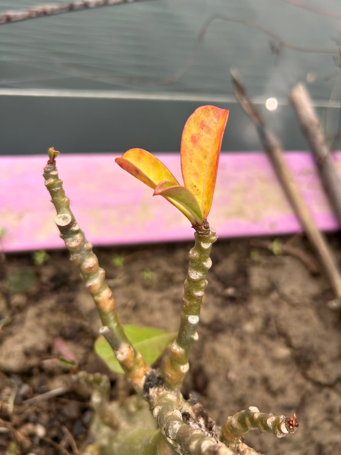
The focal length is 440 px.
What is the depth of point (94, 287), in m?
0.170
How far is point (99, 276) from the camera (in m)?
0.171
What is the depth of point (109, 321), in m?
0.177
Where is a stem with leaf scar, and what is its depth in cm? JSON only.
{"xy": [94, 276], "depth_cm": 17.0}
